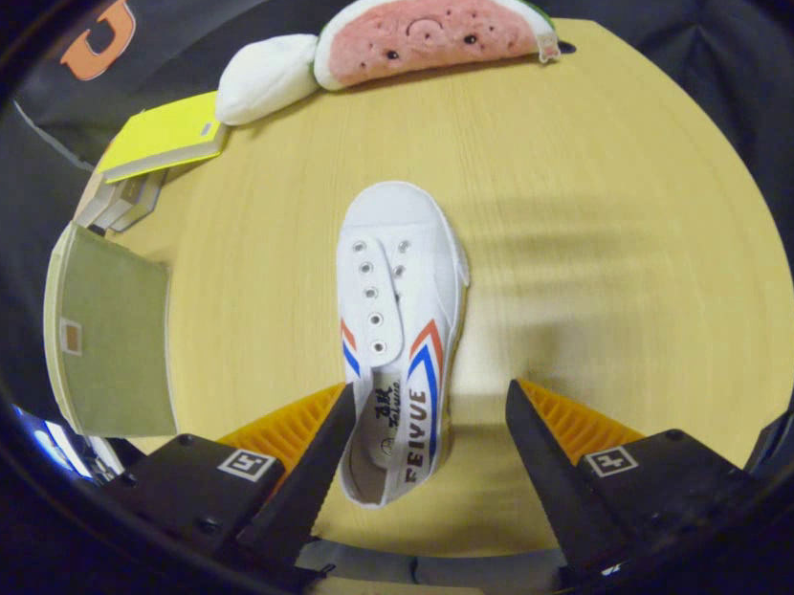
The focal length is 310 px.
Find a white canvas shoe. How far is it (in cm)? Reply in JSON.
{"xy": [403, 264], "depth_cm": 18.5}
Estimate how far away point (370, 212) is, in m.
0.202
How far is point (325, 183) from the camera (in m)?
0.287
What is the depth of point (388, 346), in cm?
16.7
